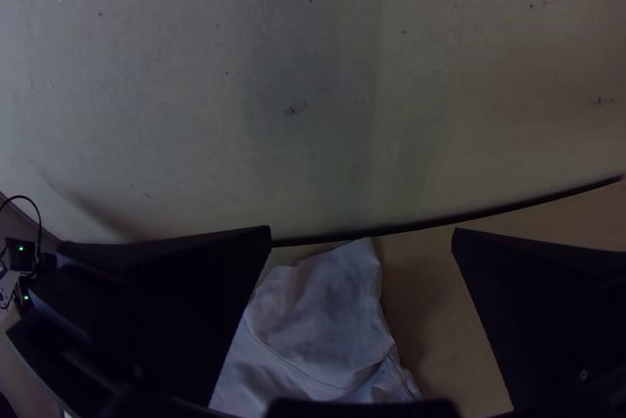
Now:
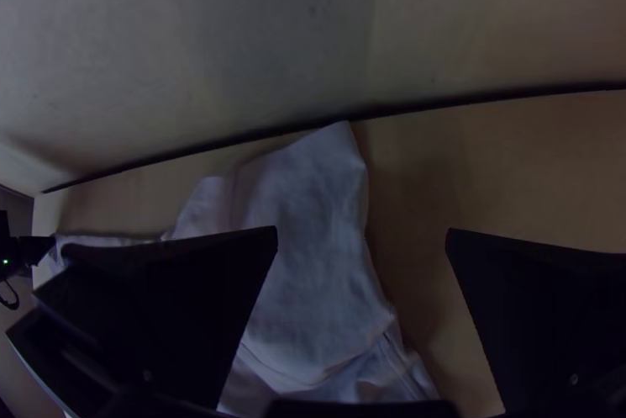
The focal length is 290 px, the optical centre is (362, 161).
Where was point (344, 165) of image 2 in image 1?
[368, 262]
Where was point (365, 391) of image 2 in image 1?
[376, 394]
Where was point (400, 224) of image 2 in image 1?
[400, 296]
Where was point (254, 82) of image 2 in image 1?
[315, 213]
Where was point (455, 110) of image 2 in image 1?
[434, 229]
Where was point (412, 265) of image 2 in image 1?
[406, 319]
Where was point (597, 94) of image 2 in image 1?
[534, 208]
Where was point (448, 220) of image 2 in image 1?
[427, 294]
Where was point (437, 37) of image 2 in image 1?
[421, 194]
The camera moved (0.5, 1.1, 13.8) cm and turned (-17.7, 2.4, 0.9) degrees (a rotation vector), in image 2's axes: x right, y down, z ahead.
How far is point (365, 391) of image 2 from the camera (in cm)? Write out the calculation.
Match in image 1: (376, 394)
Lens distortion: too large to triangulate
Depth ≈ 13.6 cm
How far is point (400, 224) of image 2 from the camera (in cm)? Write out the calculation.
Match in image 1: (400, 296)
Lens distortion: too large to triangulate
Depth ≈ 17.3 cm
